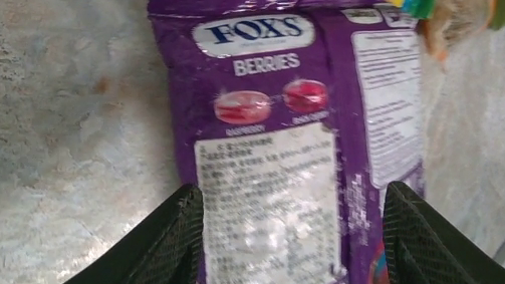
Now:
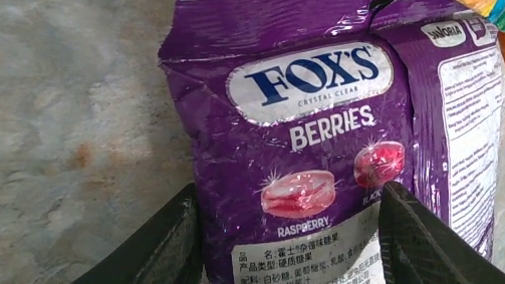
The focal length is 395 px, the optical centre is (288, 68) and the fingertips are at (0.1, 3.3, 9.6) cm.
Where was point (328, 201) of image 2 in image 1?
[264, 115]
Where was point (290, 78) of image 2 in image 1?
[235, 31]
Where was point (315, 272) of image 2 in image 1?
[255, 164]
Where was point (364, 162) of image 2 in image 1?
[292, 92]
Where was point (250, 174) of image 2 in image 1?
[206, 89]
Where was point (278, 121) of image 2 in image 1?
[225, 56]
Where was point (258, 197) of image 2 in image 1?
[212, 106]
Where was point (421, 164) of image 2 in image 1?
[340, 101]
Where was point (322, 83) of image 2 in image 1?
[258, 35]
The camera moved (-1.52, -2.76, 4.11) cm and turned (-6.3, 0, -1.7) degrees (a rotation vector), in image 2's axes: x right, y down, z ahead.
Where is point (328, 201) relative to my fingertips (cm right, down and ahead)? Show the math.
Same point in image 1: (264, 115)
Lens distortion: small
Corrected for the turn = (264, 115) rotated by (6.3, 0, 1.7) degrees = (263, 71)
Disparity in y = 71 - 201 = -130 px
Pixels from centre = 71 - 68 = 3 px
Depth = (focal length · move down - pixels from centre · move ahead) / disparity = (395 · (-2.76) - 3 · 4.11) / (-130) = (-1090.2 - 12.33) / (-130) = -1102.53 / (-130) = 8.5 cm
Right of the camera = (x - centre x) · depth / focal length = (328 - 288) · 8.5 / 395 = 0.9 cm
Down from the camera = (y - centre y) · depth / focal length = (201 - 68) · 8.5 / 395 = 2.9 cm
From the fingertips = (right, down, depth) - fingertips = (0.9, 2.9, 8.5) - (0.1, 3.3, 9.6) = (0.8, -0.4, -1.1) cm
Would closing now pinch that exact spot? yes
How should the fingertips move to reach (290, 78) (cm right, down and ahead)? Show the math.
Same point in image 1: (235, 31)
Lens distortion: small
Corrected for the turn = (235, 31) rotated by (6.3, 0, 1.7) degrees = (236, -15)
Disparity in y = -15 - 78 = -93 px
Pixels from centre = -15 - 68 = -83 px
Depth = (focal length · move down - pixels from centre · move ahead) / disparity = (395 · (-2.76) - (-83) · 4.11) / (-93) = (-1090.2 - (-341.13)) / (-93) = -749.07 / (-93) = 8.1 cm
Right of the camera = (x - centre x) · depth / focal length = (290 - 288) · 8.1 / 395 = 0.0 cm
Down from the camera = (y - centre y) · depth / focal length = (78 - 68) · 8.1 / 395 = 0.2 cm
From the fingertips = (right, down, depth) - fingertips = (0.0, 0.2, 8.1) - (0.1, 3.3, 9.6) = (-0.1, -3.1, -1.5) cm
Would closing now pinch that exact spot? no
